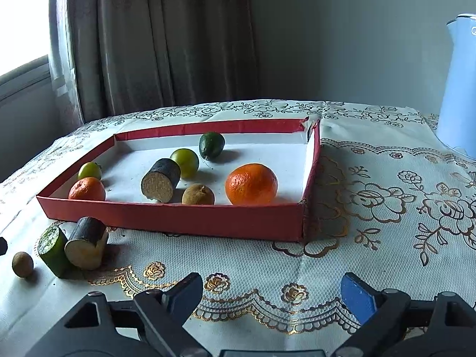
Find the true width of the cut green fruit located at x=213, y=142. Approximately 3.0 cm
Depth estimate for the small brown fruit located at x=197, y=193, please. Approximately 21.5 cm
